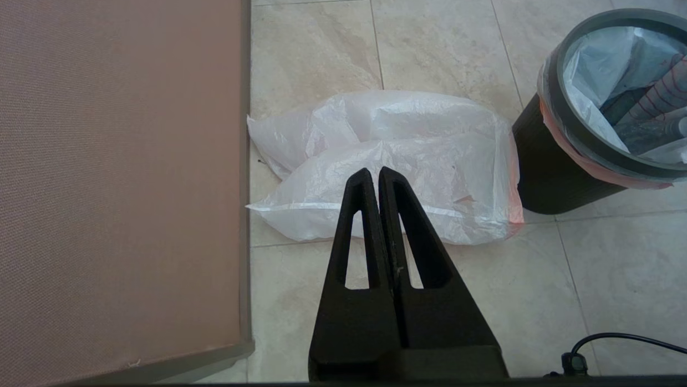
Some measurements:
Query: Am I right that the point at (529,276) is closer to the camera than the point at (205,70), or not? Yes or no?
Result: no
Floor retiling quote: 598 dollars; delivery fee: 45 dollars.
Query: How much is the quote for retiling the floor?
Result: The floor retiling quote is 598 dollars.
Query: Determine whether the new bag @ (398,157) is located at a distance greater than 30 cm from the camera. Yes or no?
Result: yes
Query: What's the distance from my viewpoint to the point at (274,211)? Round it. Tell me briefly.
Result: The point at (274,211) lies at roughly 60 cm from the camera.
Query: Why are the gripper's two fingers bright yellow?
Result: They aren't yellow; they're black.
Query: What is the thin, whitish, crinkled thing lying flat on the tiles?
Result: It is a plastic bag.
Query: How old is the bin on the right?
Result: Can't tell from the photo.
